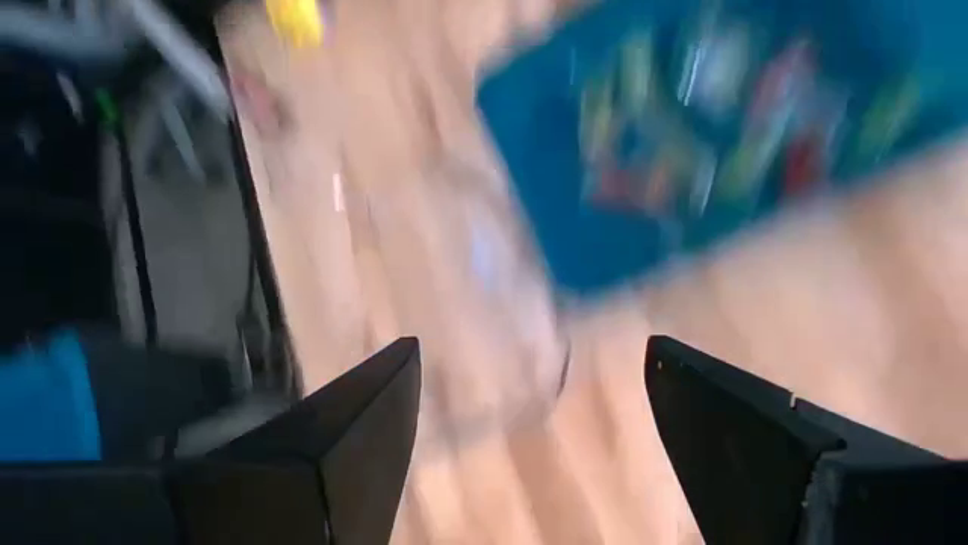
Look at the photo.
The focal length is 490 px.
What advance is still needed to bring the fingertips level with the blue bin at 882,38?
around 23.6 cm
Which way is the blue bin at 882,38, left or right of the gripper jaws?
right
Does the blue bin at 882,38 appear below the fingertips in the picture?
no
